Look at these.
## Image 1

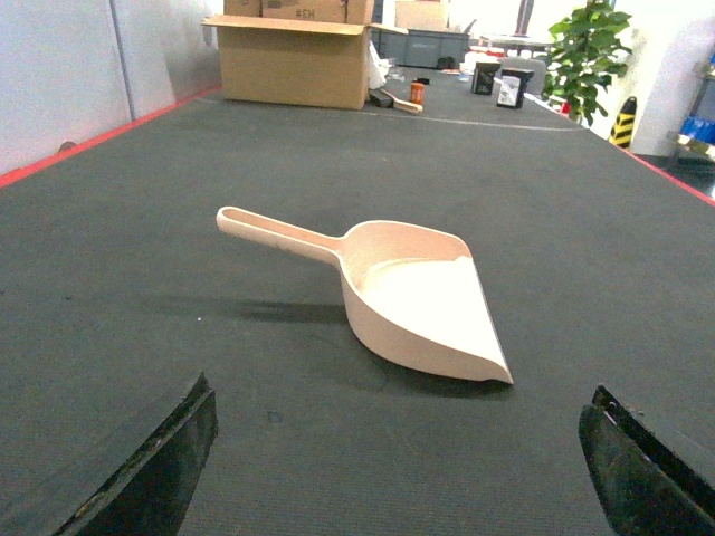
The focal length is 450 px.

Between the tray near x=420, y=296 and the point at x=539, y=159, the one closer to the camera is the tray near x=420, y=296.
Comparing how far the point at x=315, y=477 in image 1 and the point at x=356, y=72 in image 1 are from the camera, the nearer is the point at x=315, y=477 in image 1.
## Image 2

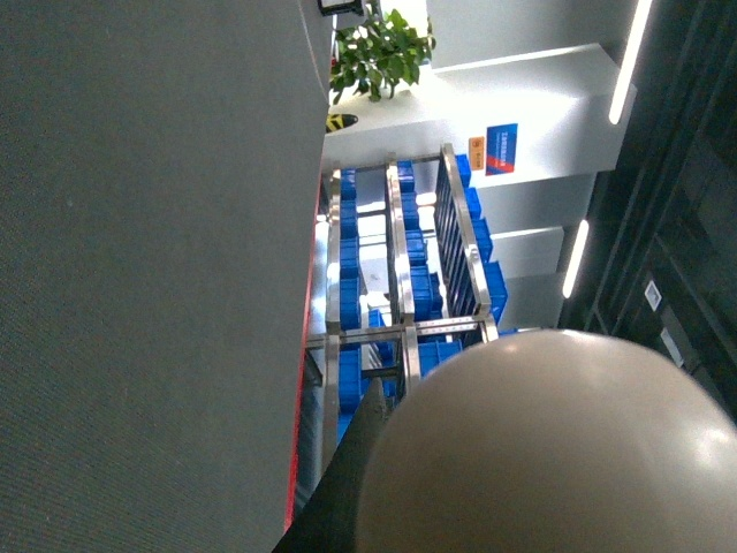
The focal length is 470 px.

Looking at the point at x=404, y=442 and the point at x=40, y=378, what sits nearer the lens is the point at x=404, y=442.
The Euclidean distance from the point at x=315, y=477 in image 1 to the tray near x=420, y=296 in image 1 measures 243 mm.
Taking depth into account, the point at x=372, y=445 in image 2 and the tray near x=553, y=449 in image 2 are 38 mm apart.
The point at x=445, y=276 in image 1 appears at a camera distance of 541 mm.
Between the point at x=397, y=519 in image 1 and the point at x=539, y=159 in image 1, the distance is 978 mm.
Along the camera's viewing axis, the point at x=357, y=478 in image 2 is 88 mm out.
